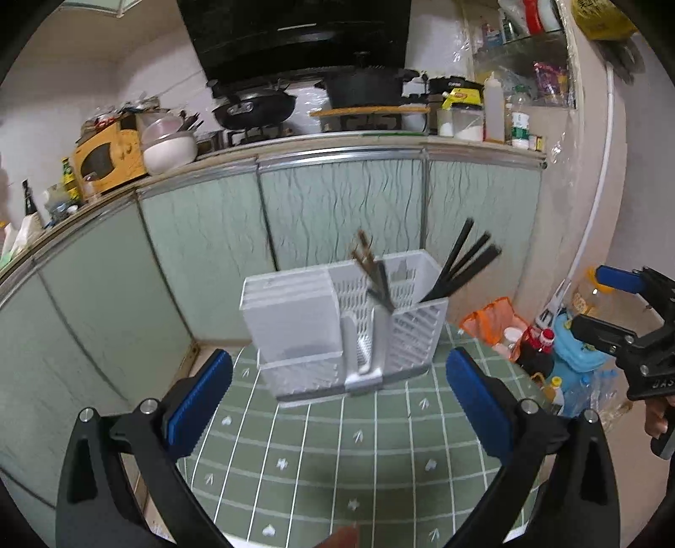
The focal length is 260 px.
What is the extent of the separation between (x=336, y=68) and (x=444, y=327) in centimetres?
113.6

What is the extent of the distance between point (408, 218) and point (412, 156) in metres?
0.179

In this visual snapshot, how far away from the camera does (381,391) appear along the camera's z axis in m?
0.368

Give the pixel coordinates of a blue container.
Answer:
(577, 358)

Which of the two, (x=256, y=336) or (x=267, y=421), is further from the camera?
(x=267, y=421)

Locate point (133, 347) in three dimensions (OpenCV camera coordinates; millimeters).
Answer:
(-651, 212, 613)

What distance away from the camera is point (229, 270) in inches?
31.66

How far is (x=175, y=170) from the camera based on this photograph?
0.615 metres

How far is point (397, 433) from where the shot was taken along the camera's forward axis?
12.05 inches

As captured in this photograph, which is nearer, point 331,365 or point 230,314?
point 331,365

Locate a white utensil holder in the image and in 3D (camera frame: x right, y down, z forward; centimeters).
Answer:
(295, 321), at (-4.8, 4.5, 28.6)

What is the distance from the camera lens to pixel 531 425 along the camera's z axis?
0.053 meters

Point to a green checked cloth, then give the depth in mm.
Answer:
(337,455), 284 mm

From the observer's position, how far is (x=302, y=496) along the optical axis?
9.29 inches

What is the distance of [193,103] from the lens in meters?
0.937

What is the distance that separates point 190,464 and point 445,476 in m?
0.349

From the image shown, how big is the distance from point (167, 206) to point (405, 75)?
906mm

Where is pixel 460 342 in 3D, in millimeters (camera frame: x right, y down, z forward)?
(228, 115, 434)

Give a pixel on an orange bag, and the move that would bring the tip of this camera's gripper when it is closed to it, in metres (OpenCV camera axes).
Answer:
[491,321], offset (0.505, 0.096, 0.609)

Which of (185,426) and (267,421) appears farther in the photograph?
(267,421)

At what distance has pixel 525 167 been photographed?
1.957ft
